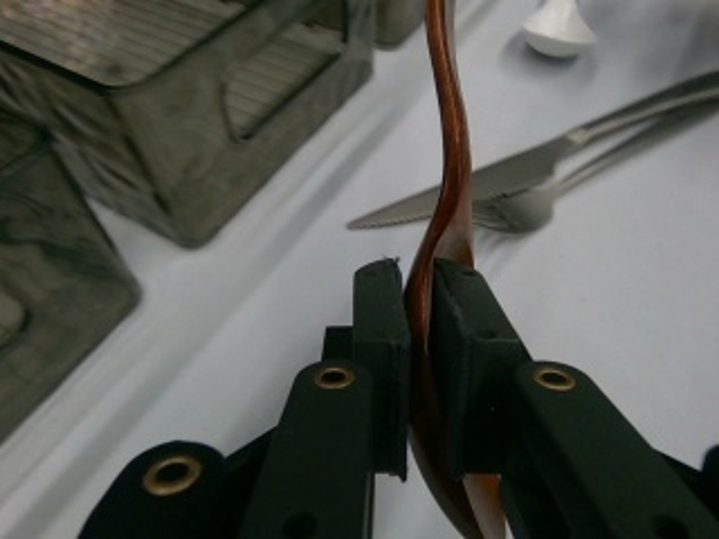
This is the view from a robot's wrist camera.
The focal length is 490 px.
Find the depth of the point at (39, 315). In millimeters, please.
151 millimeters
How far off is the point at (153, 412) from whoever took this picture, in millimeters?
168 millimeters
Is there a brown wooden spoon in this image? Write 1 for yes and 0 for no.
1
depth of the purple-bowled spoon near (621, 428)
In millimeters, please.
I can't spot any purple-bowled spoon.
